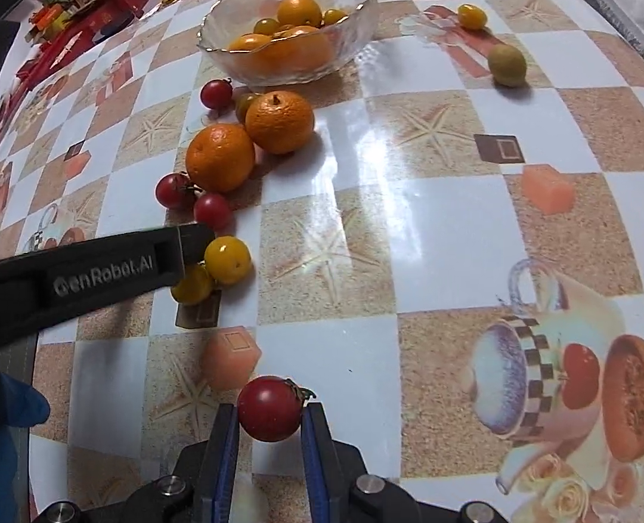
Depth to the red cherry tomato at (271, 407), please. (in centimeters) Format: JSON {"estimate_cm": 10.3}
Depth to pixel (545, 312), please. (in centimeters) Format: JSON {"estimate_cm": 13.3}
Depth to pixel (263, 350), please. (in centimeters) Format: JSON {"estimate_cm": 15.6}
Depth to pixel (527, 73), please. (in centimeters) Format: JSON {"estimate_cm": 18.8}
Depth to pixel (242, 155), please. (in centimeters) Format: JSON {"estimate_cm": 17.8}
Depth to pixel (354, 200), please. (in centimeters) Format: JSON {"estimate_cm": 17.7}
